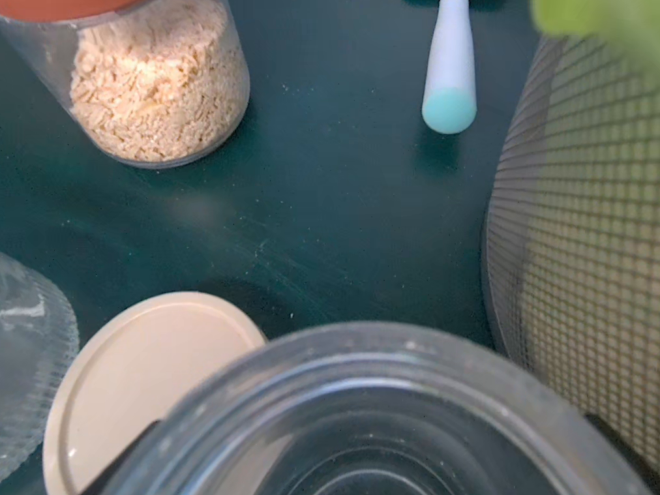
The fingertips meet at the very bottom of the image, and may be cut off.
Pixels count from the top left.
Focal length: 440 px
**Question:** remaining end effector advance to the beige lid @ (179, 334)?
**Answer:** 6.6 centimetres

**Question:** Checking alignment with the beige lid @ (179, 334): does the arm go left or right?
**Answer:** left

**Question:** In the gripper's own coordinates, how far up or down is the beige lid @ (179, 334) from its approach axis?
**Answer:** 3.1 centimetres down

